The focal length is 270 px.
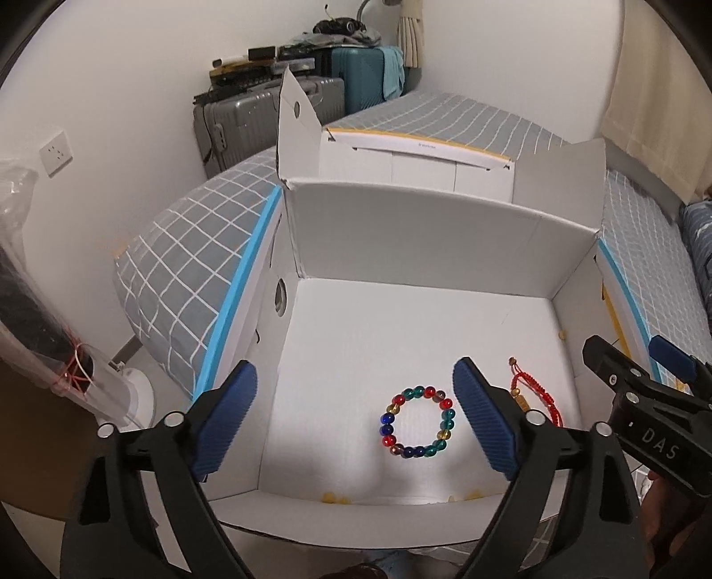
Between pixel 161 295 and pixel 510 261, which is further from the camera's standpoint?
pixel 161 295

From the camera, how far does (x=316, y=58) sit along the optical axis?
0.684 metres

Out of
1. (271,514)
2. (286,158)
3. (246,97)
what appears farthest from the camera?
(246,97)

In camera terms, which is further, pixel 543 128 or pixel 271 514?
pixel 543 128

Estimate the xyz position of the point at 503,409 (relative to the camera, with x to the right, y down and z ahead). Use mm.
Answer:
(47, 37, 70)

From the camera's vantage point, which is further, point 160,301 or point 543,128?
point 543,128

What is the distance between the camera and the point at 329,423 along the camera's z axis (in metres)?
0.210

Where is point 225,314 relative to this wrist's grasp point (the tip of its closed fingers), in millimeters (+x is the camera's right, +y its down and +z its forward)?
(-68, -23, 3)

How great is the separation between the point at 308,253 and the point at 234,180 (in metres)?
0.274

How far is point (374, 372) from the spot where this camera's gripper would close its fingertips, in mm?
117

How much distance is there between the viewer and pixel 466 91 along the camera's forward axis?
916 mm

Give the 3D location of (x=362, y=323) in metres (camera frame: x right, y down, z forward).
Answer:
(0.008, 0.031, 0.270)

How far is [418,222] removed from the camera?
233 mm

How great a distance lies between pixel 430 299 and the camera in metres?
0.290

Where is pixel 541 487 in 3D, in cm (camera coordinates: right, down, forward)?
(4.4, 4.6, 4.0)

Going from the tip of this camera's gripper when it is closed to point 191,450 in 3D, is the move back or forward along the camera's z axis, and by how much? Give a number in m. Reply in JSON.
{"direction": "back", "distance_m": 0.073}

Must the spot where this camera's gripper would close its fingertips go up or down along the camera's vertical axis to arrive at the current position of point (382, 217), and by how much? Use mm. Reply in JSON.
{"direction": "up", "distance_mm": 100}

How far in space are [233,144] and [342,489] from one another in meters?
0.742

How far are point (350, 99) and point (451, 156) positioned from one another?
625 mm

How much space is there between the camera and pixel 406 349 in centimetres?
25.4

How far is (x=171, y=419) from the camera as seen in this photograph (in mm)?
64

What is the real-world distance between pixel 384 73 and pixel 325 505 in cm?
121.5

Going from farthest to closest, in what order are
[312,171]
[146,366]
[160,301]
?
[146,366] → [312,171] → [160,301]

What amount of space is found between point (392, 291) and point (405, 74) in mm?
1244

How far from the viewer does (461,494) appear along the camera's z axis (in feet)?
0.558

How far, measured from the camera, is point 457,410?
0.714 feet

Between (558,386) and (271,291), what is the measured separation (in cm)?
30.8
